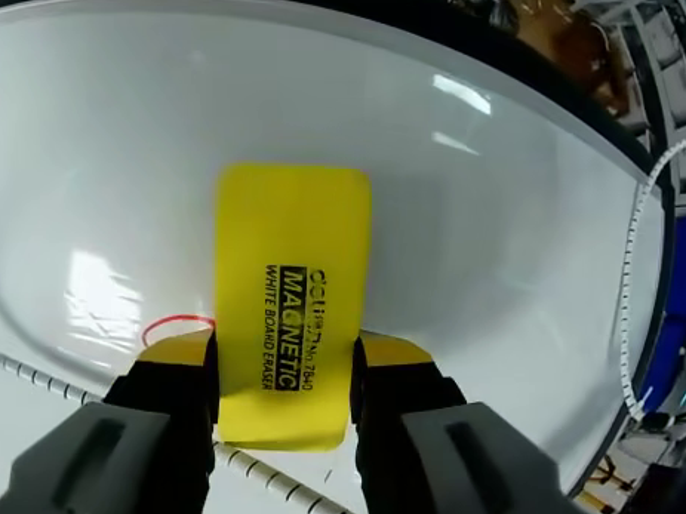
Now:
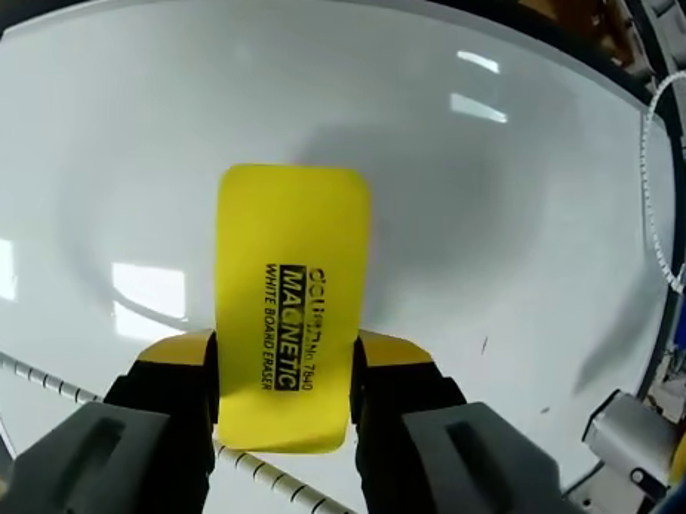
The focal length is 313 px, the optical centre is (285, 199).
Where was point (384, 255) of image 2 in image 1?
hidden
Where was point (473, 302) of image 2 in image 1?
hidden
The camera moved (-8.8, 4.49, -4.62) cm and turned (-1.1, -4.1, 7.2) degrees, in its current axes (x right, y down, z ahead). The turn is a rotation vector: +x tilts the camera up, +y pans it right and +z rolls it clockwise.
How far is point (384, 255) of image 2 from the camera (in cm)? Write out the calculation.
Match in image 1: hidden, so can't triangulate
Depth by eye ≈ 17.1 cm
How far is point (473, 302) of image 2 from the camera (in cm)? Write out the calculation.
Match in image 1: hidden, so can't triangulate
Depth by eye ≈ 16.9 cm
